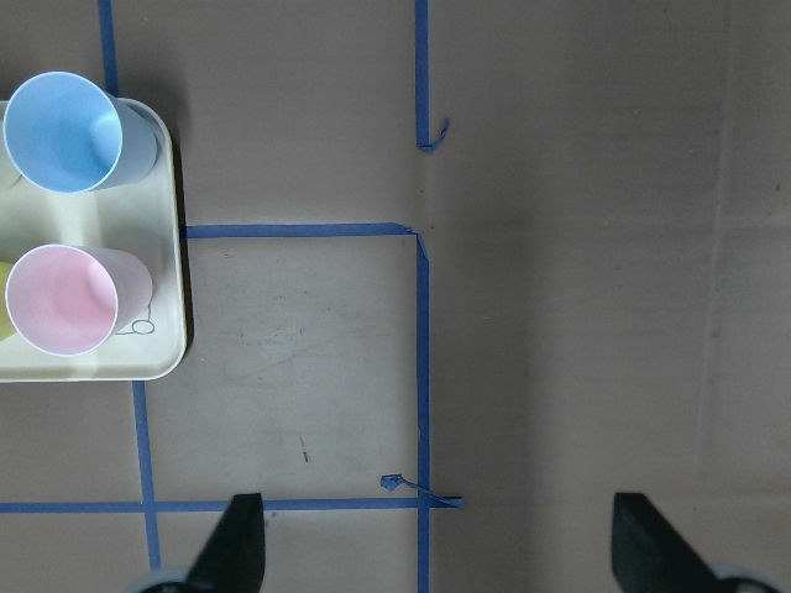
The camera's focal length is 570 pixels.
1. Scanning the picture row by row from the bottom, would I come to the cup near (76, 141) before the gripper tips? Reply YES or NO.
NO
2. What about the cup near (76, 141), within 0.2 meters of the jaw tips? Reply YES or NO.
NO
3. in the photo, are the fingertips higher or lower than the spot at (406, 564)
higher
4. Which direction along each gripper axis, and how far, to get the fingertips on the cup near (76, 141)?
0.259 meters left, then 0.145 meters up, then 0.290 meters forward
